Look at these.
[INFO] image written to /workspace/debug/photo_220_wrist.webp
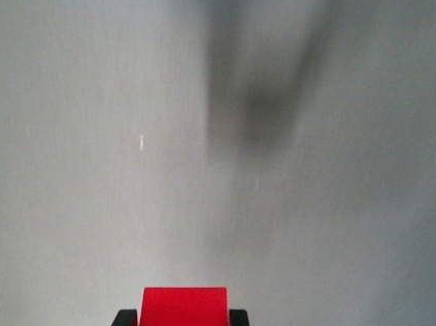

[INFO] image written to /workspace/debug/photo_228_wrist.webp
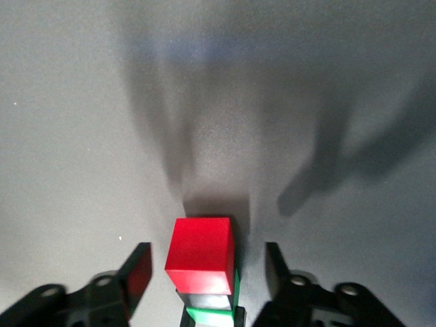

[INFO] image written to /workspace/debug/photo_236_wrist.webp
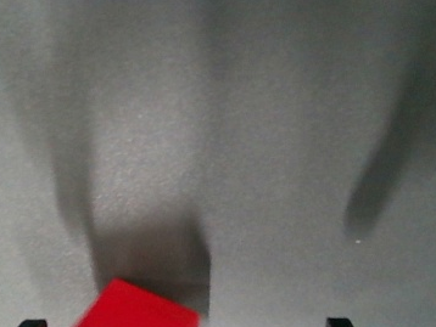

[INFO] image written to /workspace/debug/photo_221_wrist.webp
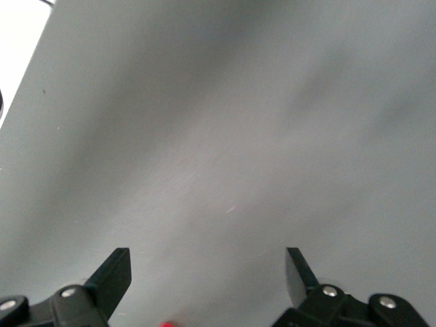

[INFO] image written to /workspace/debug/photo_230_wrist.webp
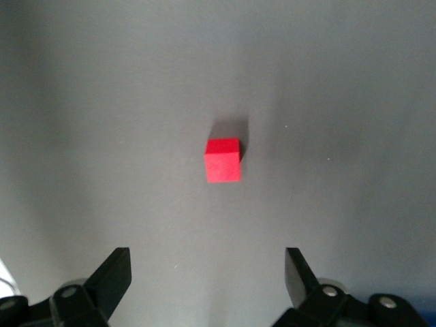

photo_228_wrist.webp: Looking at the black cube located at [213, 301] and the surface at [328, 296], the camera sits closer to the surface at [328, 296].
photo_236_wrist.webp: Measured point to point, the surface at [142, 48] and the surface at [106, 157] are 36mm apart.
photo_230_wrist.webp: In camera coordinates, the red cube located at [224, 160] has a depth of 260mm.
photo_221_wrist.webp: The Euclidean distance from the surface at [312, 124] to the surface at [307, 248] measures 152mm.
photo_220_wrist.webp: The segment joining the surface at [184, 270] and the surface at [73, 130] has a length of 128mm.
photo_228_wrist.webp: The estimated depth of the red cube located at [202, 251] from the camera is 153mm.
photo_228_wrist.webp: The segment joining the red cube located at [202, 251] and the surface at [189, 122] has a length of 74mm.
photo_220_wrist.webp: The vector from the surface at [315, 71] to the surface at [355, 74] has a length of 19mm.
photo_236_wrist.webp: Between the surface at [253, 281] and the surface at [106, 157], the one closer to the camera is the surface at [106, 157].
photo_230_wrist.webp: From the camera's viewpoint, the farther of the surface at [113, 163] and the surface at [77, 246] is the surface at [77, 246].
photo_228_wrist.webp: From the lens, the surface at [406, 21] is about 93mm away.
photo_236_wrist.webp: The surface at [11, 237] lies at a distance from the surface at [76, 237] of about 22mm.
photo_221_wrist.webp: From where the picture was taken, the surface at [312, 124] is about 284mm away.
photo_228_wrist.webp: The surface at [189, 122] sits 134mm from the camera.
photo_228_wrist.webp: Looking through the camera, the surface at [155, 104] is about 131mm away.
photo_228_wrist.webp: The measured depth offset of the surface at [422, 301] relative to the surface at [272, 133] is 71mm.
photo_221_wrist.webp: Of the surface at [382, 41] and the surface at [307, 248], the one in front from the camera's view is the surface at [382, 41].
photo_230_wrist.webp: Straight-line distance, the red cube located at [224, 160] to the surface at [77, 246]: 299mm.
